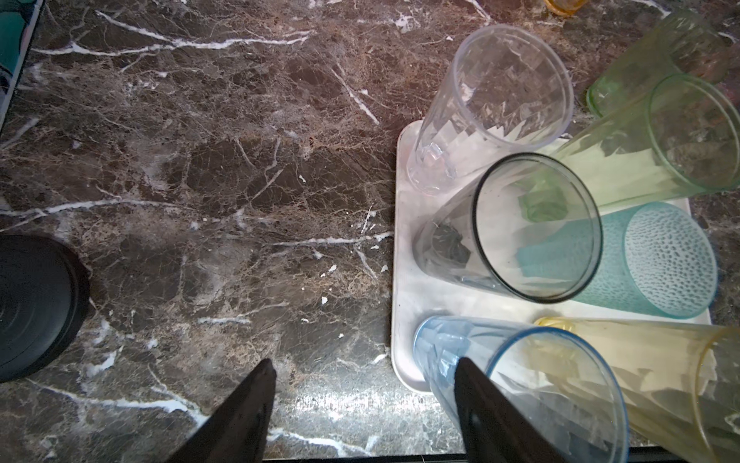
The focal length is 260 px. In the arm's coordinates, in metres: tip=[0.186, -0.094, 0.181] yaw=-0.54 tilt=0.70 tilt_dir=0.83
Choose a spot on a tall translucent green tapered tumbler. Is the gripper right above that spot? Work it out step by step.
Tall translucent green tapered tumbler: pixel (661, 150)
Where the gripper would land: (335, 316)
Error right in the picture ≈ 0.208 m
Error up in the picture ≈ 0.112 m
Picture right, in the arm's axes = (cos(yaw), sin(yaw)) = (cos(-0.54), sin(-0.54)) = (0.858, -0.514)
Picture up, in the arm's axes = (-sin(yaw), cos(yaw)) = (0.514, 0.858)
Move = error right · picture right + error up · picture up = 0.208 · (0.858, -0.514) + 0.112 · (0.514, 0.858) = (0.236, -0.011) m
Target = tip + move = (0.186, -0.094) + (0.236, -0.011) = (0.422, -0.105) m
Length of the move = √(0.236² + (-0.011)²) = 0.236 m
Lined up (within 0.02 m)? 0.236 ≥ 0.02, so no
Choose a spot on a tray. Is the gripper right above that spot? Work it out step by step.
Tray: pixel (425, 296)
Where the gripper would land: (335, 316)
Error right in the picture ≈ 0.095 m
Error up in the picture ≈ 0.018 m
Picture right, in the arm's axes = (cos(yaw), sin(yaw)) = (cos(-0.54), sin(-0.54)) = (0.858, -0.514)
Picture up, in the arm's axes = (-sin(yaw), cos(yaw)) = (0.514, 0.858)
Move = error right · picture right + error up · picture up = 0.095 · (0.858, -0.514) + 0.018 · (0.514, 0.858) = (0.091, -0.033) m
Target = tip + move = (0.186, -0.094) + (0.091, -0.033) = (0.277, -0.127) m
Length of the move = √(0.091² + (-0.033)²) = 0.097 m
Lined up (within 0.02 m)? 0.097 ≥ 0.02, so no
